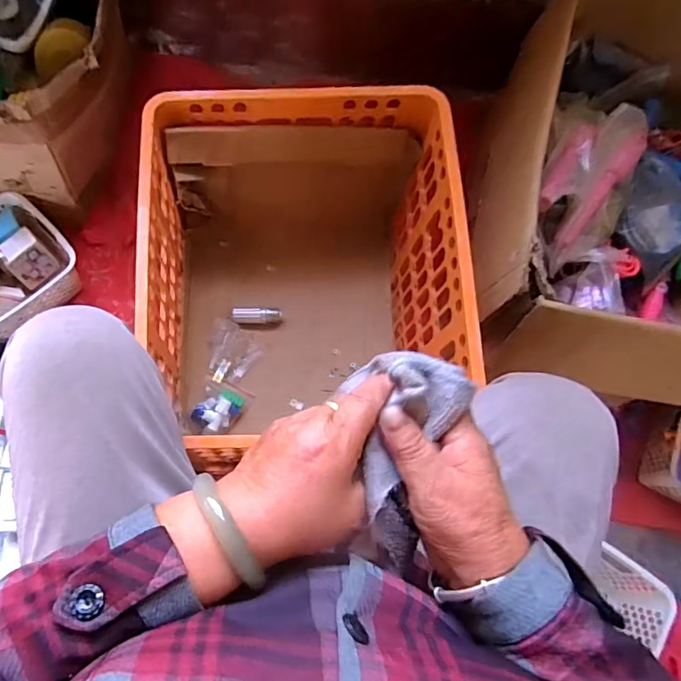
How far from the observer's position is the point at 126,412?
0.38m

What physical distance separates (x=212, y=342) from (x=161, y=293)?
0.19 meters

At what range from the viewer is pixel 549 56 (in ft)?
2.59

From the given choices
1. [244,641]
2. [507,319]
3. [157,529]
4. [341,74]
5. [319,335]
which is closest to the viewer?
[244,641]

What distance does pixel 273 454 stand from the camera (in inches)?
11.42

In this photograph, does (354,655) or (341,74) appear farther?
(341,74)

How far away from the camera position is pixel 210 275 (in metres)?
0.93

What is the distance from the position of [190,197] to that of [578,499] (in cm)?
69.1

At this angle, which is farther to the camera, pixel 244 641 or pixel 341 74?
pixel 341 74

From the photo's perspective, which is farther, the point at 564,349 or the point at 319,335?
the point at 319,335

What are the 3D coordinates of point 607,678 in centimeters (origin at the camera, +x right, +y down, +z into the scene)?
(13.4, 17.4, 26.7)

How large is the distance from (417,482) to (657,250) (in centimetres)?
72.8

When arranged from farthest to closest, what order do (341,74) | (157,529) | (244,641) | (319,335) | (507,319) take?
(341,74) > (319,335) > (507,319) > (157,529) > (244,641)

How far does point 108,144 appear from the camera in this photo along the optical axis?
33.96 inches

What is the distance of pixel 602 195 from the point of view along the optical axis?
2.650 ft

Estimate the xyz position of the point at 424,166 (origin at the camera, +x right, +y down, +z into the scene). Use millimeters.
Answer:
(106, -239, 793)

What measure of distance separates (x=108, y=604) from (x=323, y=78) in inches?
44.24

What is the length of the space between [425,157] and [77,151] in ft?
1.75

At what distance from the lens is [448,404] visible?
308 mm

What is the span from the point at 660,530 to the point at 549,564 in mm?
740

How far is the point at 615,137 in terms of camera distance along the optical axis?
0.77 m

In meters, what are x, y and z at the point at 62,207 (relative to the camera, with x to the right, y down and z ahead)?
(-0.494, -0.232, 0.860)

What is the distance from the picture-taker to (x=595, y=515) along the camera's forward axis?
1.453 ft
